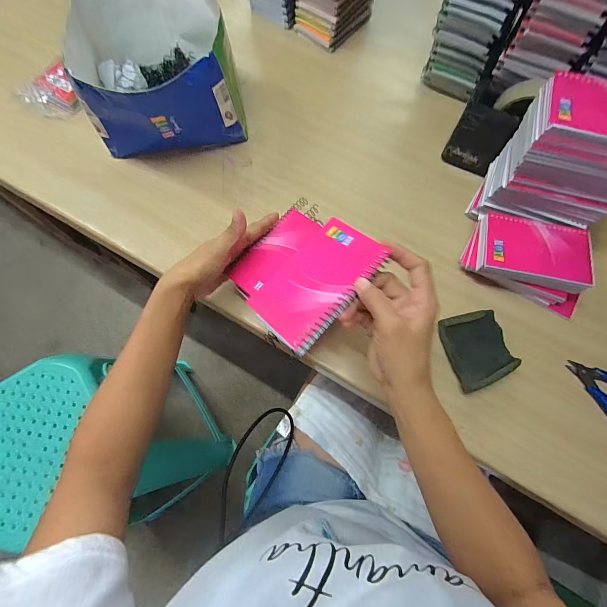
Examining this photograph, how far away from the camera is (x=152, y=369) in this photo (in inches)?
13.51

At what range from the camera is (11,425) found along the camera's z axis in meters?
0.645

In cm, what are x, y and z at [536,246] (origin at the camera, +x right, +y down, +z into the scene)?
(30.0, -7.4, 41.0)

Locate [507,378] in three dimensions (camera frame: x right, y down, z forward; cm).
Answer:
(26.0, 9.6, 40.4)

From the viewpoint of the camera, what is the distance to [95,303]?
1.428 m

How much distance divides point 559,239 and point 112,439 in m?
0.569

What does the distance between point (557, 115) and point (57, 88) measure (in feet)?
2.382

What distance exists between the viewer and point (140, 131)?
478 mm

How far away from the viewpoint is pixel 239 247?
1.250 ft

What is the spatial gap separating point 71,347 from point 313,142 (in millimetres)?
1393

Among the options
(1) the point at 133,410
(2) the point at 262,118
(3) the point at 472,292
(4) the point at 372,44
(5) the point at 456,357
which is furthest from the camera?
(4) the point at 372,44

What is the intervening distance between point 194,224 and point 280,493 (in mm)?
432

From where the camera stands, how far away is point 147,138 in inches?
19.48

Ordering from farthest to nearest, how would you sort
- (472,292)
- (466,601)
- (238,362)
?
(238,362)
(472,292)
(466,601)

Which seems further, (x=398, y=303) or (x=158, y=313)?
(x=158, y=313)

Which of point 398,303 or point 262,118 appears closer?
point 398,303

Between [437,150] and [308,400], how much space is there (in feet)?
1.571

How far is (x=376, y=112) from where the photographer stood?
575 millimetres

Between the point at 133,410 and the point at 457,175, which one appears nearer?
the point at 133,410

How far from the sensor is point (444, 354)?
41.2cm

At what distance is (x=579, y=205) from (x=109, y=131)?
0.654 m

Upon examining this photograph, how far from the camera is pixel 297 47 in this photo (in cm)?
63.2

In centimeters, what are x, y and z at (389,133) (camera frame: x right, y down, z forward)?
(14.9, -29.3, 56.0)
